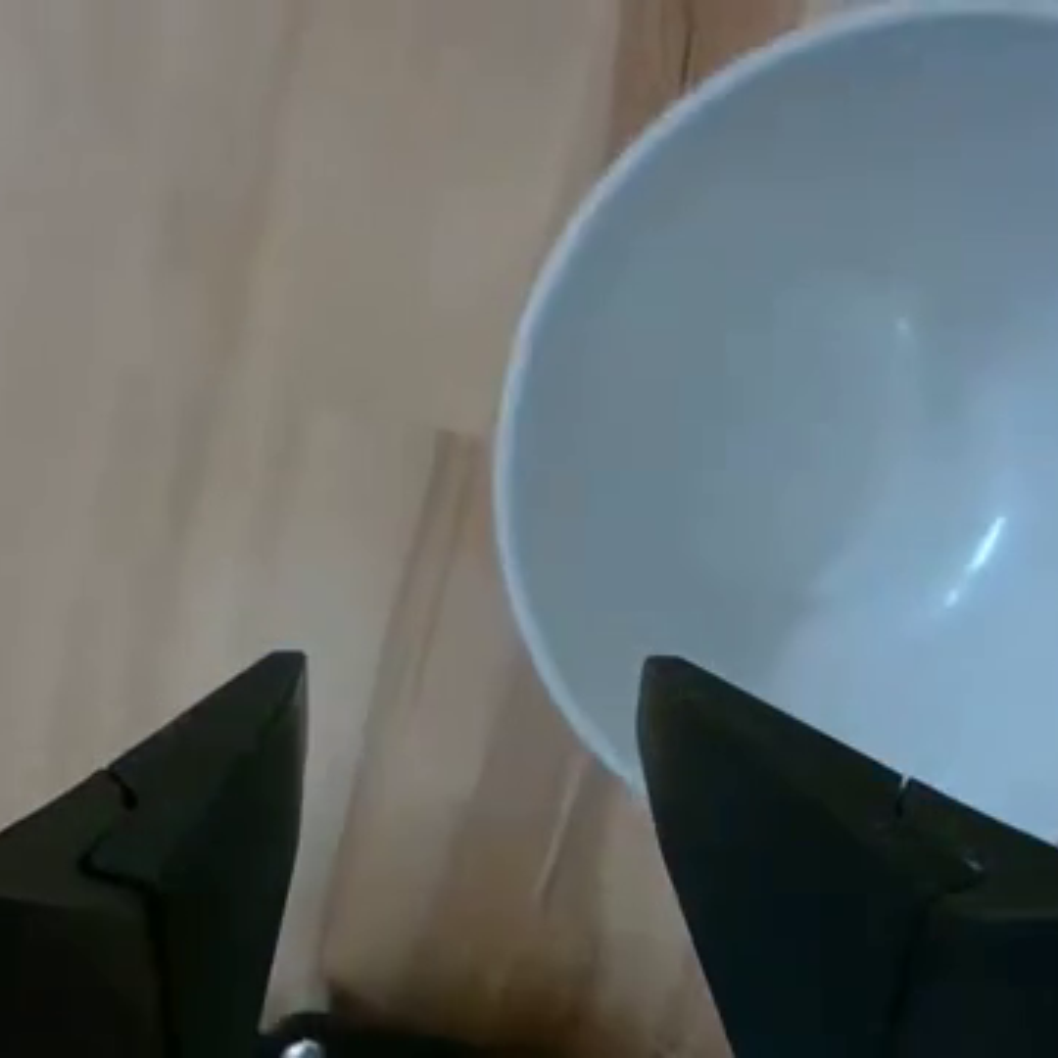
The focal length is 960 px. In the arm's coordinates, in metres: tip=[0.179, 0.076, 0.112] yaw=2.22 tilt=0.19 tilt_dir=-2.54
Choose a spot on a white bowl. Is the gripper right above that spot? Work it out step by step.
White bowl: at (915, 451)
Going straight down, the gripper lands at: (442, 534)
Error right in the image ≈ 0.104 m
Error up in the image ≈ 0.021 m
Image right, in the arm's axes = (cos(yaw), sin(yaw)) = (cos(2.22), sin(2.22)) = (-0.605, 0.797)
Image up, in the arm's axes = (-sin(yaw), cos(yaw)) = (-0.797, -0.605)
Move = error right × image right + error up × image up = 0.104 × (-0.605, 0.797) + 0.021 × (-0.797, -0.605) = (-0.080, 0.070) m
New position = tip + move = (0.179, 0.076) + (-0.080, 0.070) = (0.099, 0.146) m
Distance to move = √((-0.080)² + 0.070²) = 0.106 m
Lined up (within 0.02 m)? 0.106 ≥ 0.02, so no
